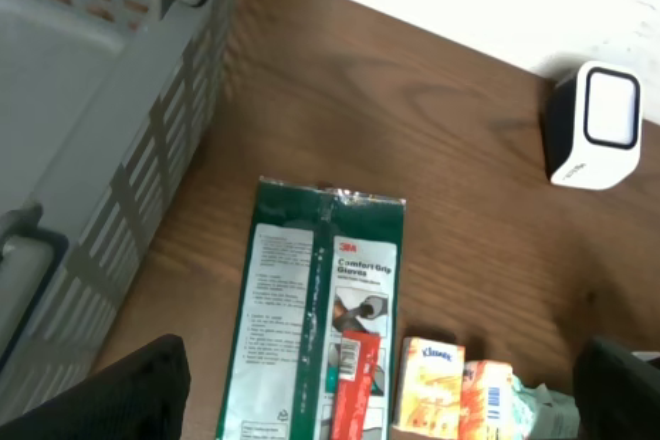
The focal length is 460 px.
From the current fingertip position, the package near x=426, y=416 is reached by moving 0.039 m right, 0.250 m down and 0.185 m forward.
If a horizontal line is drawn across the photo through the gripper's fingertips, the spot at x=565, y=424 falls below it.
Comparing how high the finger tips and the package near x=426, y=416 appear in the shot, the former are higher.
